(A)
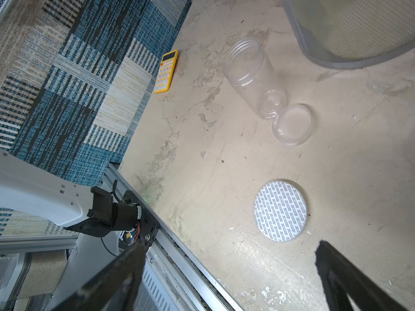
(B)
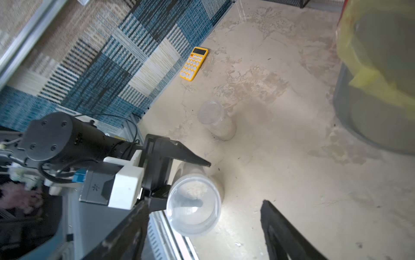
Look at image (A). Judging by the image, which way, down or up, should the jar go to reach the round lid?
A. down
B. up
A. down

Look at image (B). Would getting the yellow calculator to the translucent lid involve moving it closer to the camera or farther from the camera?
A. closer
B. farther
A. closer

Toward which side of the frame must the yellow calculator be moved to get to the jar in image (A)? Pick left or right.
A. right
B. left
A. right

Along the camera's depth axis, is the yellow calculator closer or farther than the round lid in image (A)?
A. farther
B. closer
A. farther

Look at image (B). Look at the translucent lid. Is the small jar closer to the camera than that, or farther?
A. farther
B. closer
A. farther

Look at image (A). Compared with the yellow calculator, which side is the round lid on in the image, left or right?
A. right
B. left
A. right

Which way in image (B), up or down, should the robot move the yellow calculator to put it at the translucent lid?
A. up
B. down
B. down

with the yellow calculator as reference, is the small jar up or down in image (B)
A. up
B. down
B. down

